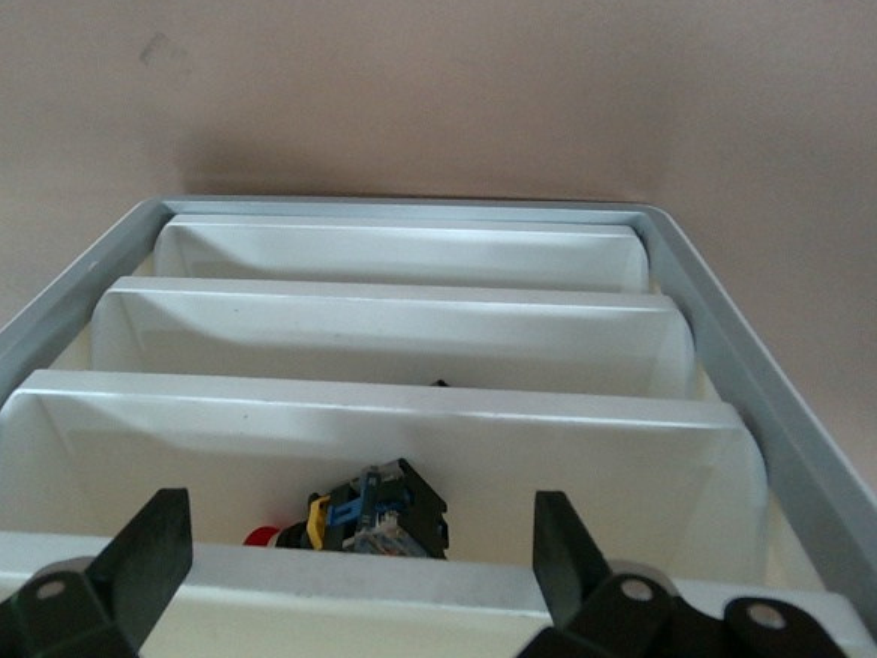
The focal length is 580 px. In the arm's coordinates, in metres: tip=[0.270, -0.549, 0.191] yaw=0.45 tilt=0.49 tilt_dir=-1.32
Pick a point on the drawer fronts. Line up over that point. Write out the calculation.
Drawer fronts: pixel (413, 320)
Spot straight below the gripper: (364, 524)
Offset right in the image ≈ 0.004 m
Offset up in the image ≈ -0.008 m (measured in the arm's xy plane; from this camera angle, the point appears above the landing spot)
Image right, in the arm's axes = (cos(yaw), sin(yaw)) = (cos(0.45), sin(0.45)) = (0.900, 0.435)
Image up, in the arm's axes = (-sin(yaw), cos(yaw)) = (-0.435, 0.900)
Move = offset right × image right + offset up × image up = 0.004 × (0.900, 0.435) + (-0.008) × (-0.435, 0.900) = (0.007, -0.005) m
Goal = tip + move = (0.270, -0.549) + (0.007, -0.005) = (0.277, -0.554) m
Distance to move = √(0.007² + (-0.005)²) = 0.009 m
Lined up before moving (within 0.02 m)? 0.009 < 0.02, so yes
